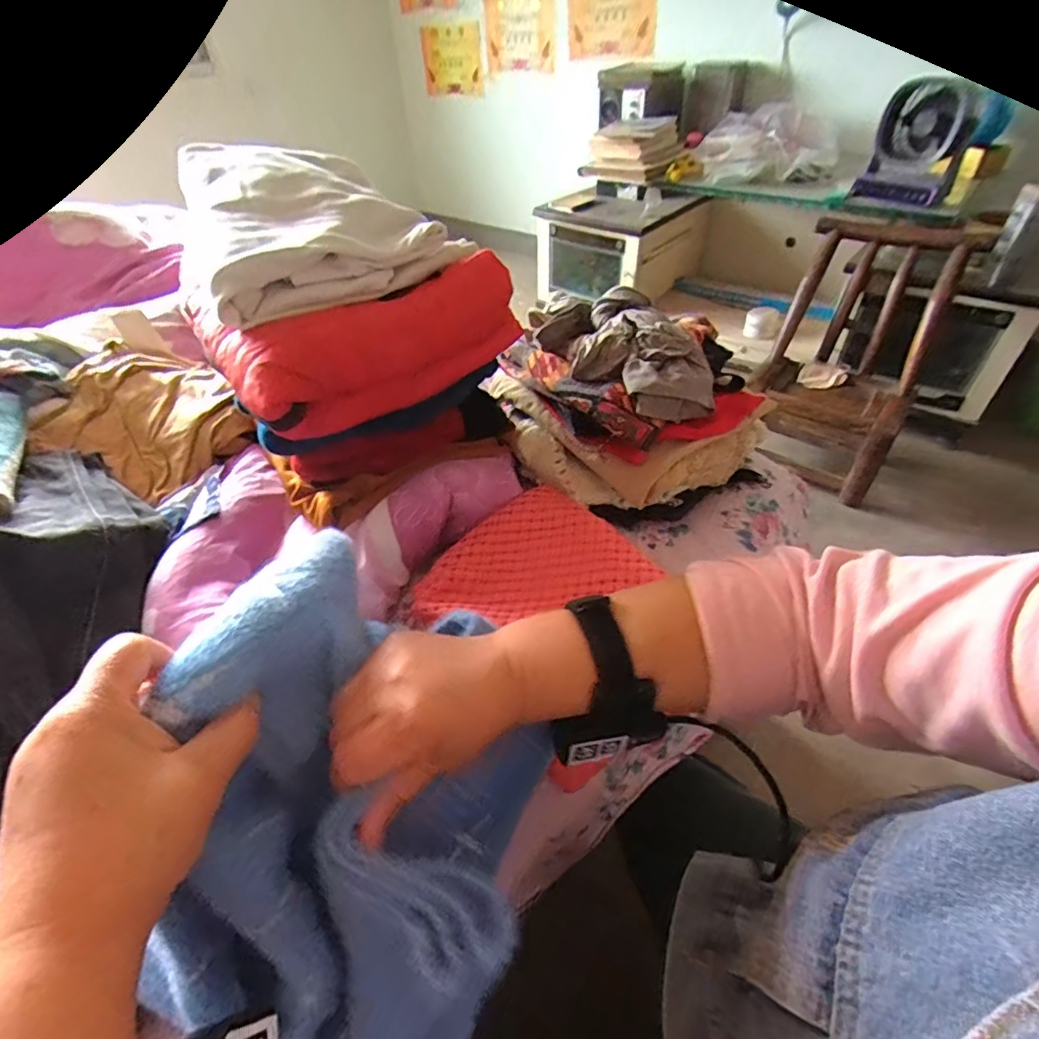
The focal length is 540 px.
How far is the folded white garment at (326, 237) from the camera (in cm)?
46.7
